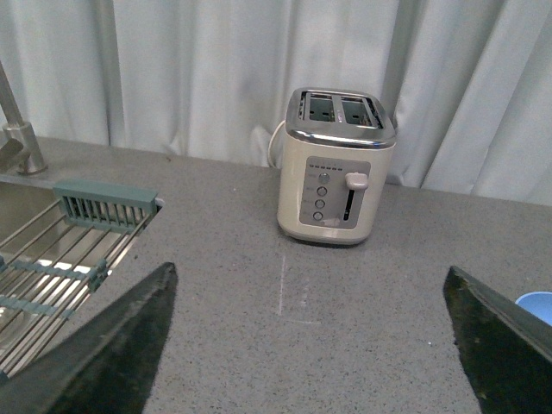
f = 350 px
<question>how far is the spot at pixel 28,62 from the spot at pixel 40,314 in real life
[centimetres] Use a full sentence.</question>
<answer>In the real scene, the spot at pixel 40,314 and the spot at pixel 28,62 are separated by 55.3 cm, point to point.</answer>
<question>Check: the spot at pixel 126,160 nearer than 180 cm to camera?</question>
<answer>yes</answer>
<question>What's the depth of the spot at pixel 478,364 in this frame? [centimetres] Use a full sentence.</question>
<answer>The spot at pixel 478,364 is at a depth of 8.4 cm.</answer>
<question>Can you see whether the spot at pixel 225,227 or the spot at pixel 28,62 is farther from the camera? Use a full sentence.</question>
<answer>Depth comparison of the spot at pixel 225,227 and the spot at pixel 28,62: the farther is the spot at pixel 28,62.</answer>
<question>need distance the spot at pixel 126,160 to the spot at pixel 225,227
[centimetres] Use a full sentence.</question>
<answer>The spot at pixel 126,160 and the spot at pixel 225,227 sit about 33.3 cm from each other.</answer>
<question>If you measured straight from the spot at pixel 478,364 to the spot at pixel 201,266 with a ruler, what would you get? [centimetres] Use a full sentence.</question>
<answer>Going straight from the spot at pixel 478,364 to the spot at pixel 201,266 covers 43.6 cm.</answer>
